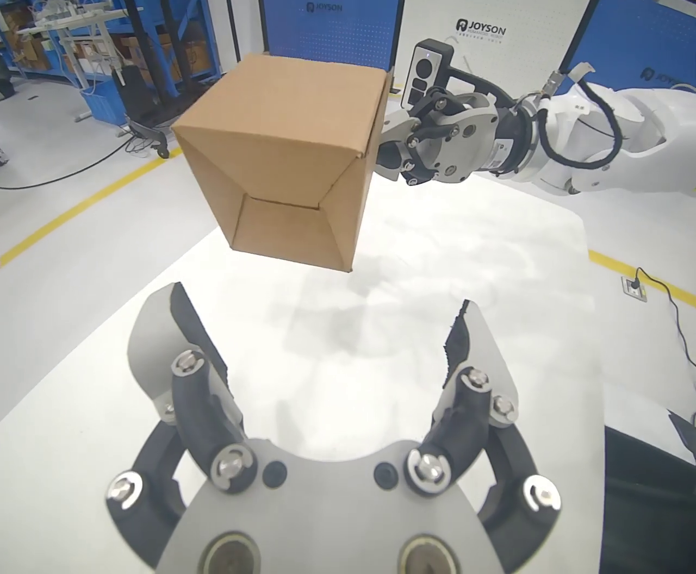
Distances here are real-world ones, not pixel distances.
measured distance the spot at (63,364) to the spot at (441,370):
17 in
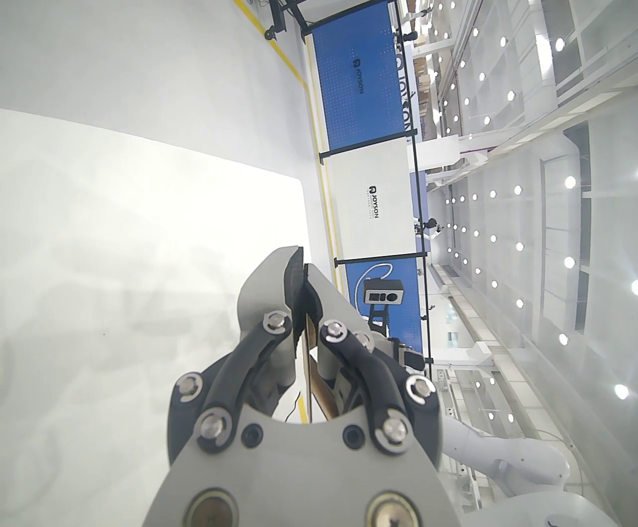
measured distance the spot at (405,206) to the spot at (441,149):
101 in
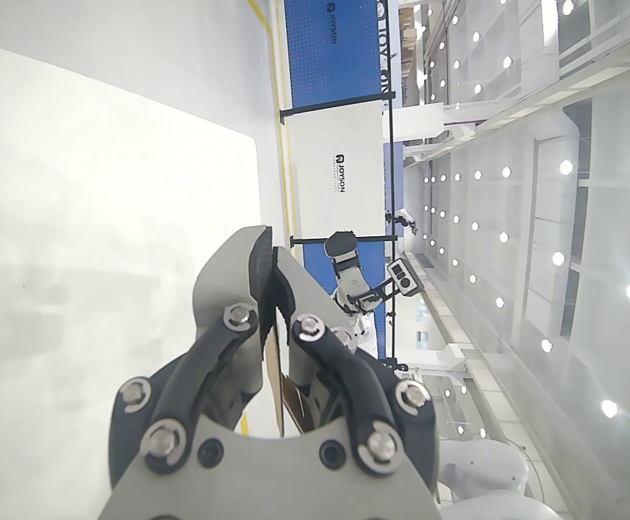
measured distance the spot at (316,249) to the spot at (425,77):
183 in
